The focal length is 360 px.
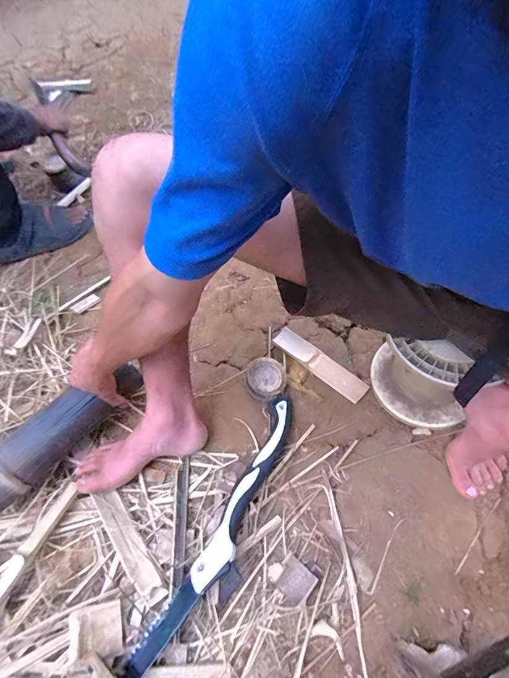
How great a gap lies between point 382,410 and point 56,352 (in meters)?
0.687

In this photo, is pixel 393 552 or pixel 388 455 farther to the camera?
pixel 388 455

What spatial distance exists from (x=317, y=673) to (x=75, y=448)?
52.8 centimetres

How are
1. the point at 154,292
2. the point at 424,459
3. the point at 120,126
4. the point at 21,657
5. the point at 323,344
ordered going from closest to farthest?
1. the point at 154,292
2. the point at 21,657
3. the point at 424,459
4. the point at 323,344
5. the point at 120,126

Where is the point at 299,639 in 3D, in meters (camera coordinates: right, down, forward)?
(0.064, 0.429, 0.514)

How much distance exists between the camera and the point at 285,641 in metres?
0.517

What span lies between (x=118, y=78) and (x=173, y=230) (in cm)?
162.6

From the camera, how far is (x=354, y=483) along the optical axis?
623mm

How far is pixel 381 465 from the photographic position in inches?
25.07

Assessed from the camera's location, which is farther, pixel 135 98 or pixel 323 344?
pixel 135 98

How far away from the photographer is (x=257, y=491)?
0.612 metres

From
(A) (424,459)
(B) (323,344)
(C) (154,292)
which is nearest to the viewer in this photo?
(C) (154,292)

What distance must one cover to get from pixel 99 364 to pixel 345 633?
0.521m

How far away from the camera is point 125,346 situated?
44.4 cm

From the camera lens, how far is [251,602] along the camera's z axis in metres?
0.545

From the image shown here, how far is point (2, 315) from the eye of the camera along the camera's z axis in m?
0.810

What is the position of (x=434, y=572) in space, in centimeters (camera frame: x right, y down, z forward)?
(27.6, 35.8, 55.0)

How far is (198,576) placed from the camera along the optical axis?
1.715ft

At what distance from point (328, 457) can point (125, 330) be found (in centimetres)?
43.3

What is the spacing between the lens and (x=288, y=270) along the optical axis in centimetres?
46.9

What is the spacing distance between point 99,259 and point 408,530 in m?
0.920

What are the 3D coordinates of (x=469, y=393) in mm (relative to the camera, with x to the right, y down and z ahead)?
(272, 68, 455)

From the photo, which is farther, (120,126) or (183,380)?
(120,126)
